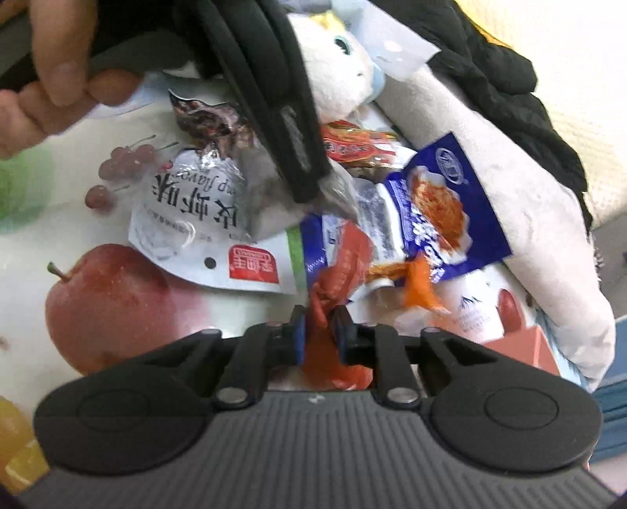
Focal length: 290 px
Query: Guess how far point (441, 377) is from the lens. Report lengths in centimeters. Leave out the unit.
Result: 6.6
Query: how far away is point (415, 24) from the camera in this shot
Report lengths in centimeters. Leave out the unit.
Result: 42.3
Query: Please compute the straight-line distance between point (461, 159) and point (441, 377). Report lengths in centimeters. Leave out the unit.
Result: 21.6
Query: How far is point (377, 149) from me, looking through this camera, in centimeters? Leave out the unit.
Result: 27.0
